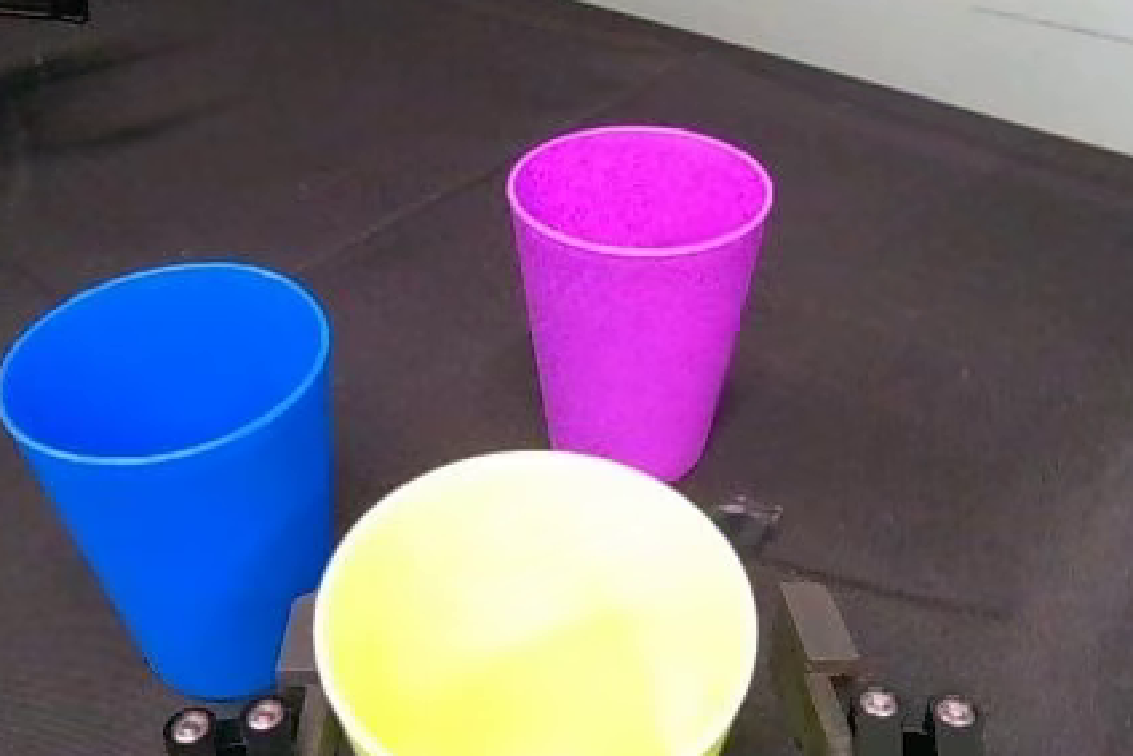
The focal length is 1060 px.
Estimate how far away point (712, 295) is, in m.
0.241
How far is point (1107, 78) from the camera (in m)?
0.661
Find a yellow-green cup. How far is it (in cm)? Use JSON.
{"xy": [538, 650], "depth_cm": 19.1}
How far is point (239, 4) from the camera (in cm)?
62.0
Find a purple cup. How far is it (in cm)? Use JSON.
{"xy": [639, 295], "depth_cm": 23.6}
